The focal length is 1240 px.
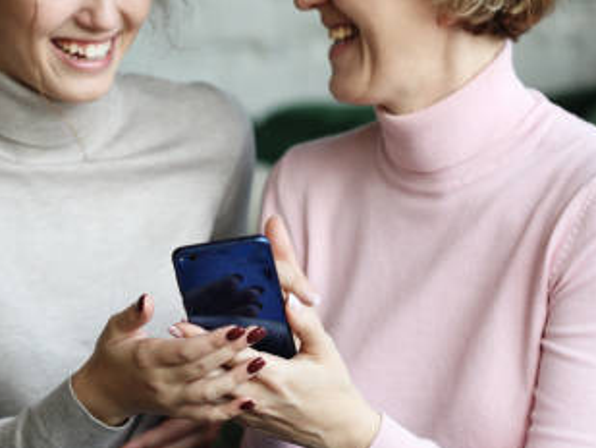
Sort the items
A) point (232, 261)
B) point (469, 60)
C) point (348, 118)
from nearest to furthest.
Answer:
1. point (232, 261)
2. point (469, 60)
3. point (348, 118)

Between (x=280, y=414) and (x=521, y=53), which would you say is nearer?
(x=280, y=414)

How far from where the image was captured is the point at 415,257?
128 cm

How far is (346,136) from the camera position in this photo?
1412 mm

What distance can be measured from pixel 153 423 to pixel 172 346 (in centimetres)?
37

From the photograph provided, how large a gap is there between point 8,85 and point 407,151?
17.1 inches

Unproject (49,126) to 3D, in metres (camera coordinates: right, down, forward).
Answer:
(-0.27, -0.11, 1.35)

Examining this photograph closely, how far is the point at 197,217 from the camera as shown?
1404 mm

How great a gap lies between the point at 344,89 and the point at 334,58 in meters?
0.04

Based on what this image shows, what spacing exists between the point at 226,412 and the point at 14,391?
346 mm

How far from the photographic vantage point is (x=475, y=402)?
1.21 m

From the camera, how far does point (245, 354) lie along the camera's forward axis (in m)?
1.05

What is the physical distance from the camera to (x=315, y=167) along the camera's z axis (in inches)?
54.6

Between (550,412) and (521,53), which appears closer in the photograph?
(550,412)

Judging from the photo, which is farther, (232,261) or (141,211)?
(141,211)

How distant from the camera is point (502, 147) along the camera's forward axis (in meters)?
1.26

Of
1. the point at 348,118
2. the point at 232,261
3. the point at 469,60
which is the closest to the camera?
the point at 232,261

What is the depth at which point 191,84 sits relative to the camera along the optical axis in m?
1.50

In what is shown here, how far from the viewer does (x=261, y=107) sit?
255 cm

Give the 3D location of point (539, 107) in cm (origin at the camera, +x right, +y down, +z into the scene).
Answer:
(24, -12, 128)

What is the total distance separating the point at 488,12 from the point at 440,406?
1.27 feet

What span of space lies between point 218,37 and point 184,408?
154 cm

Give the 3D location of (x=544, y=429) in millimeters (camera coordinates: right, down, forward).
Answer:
(221, 185, 1149)
